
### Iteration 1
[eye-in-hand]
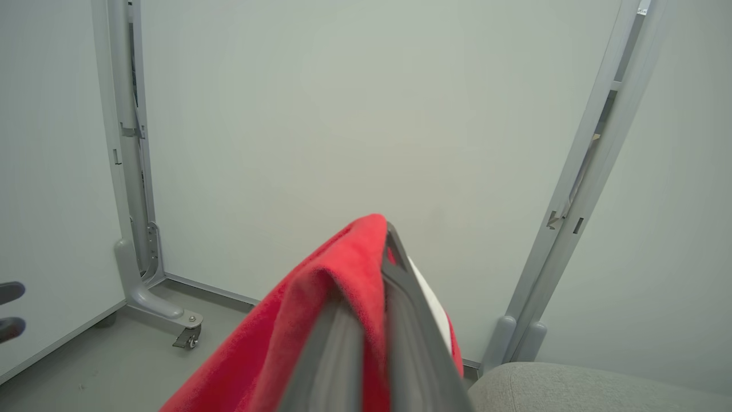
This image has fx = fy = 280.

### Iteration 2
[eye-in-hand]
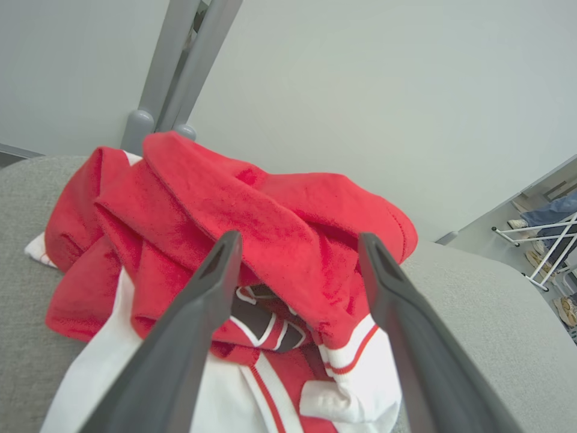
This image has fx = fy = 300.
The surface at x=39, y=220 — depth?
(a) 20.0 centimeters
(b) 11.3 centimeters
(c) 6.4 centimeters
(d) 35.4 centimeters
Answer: (a)
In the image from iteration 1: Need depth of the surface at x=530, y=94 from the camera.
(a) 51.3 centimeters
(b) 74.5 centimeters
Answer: (a)
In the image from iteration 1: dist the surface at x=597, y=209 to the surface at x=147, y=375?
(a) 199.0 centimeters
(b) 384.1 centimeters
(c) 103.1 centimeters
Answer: (c)
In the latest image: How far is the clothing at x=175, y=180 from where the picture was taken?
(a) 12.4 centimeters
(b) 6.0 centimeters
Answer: (a)
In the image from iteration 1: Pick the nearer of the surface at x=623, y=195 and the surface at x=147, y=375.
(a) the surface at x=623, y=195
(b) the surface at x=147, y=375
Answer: (a)
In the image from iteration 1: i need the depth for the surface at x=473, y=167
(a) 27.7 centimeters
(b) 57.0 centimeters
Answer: (b)
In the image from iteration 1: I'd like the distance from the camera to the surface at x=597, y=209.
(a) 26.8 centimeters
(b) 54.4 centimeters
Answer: (b)
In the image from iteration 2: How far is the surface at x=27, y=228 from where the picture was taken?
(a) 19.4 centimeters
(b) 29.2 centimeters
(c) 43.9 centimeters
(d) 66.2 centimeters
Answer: (a)
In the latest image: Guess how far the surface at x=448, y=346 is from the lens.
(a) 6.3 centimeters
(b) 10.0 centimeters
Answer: (a)
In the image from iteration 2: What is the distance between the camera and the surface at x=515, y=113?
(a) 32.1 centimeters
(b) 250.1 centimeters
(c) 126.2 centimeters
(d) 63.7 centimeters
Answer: (d)
